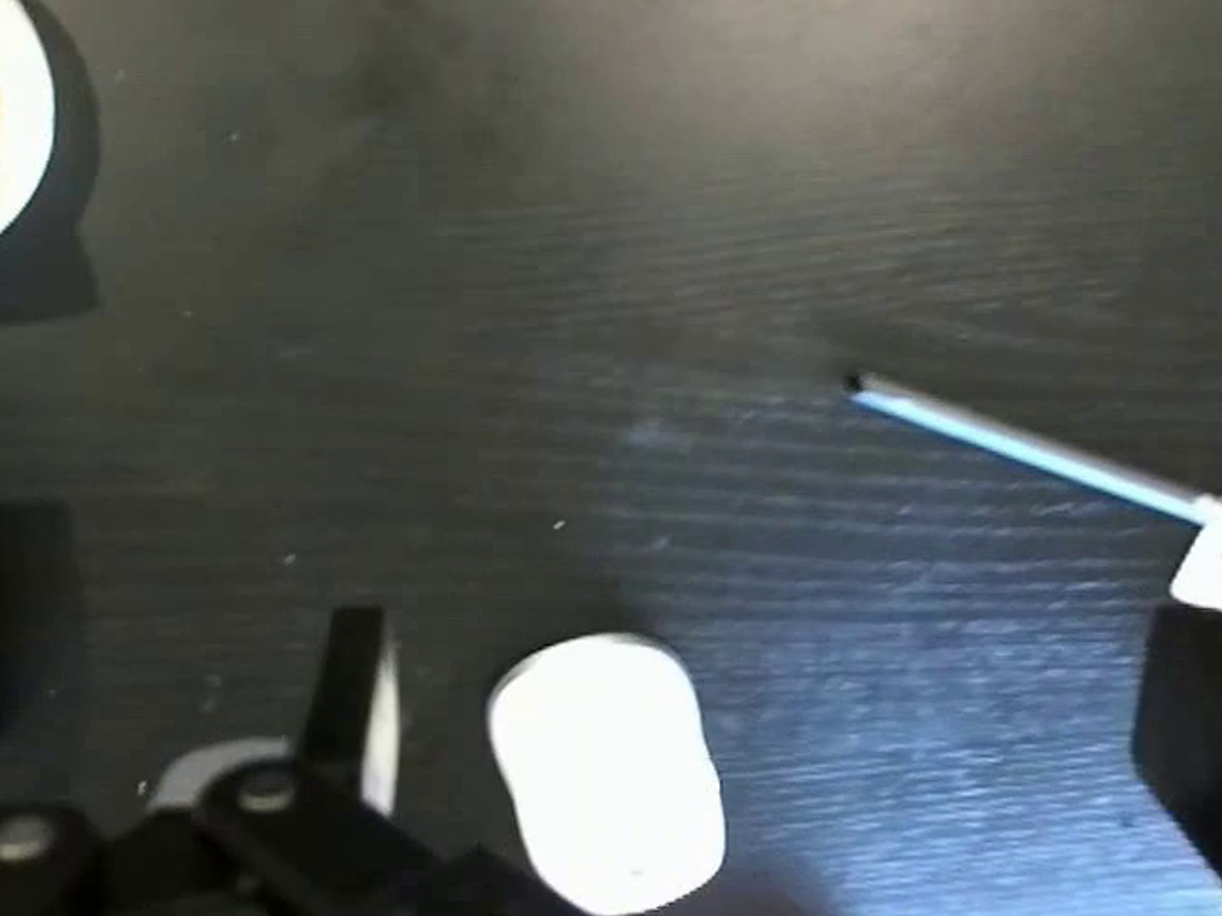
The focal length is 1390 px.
Query: What's the actual width across the white mouse located at (595, 709)?
(1) 2.2 cm
(2) 3.6 cm
(3) 6.1 cm
(4) 1.3 cm
Result: 3
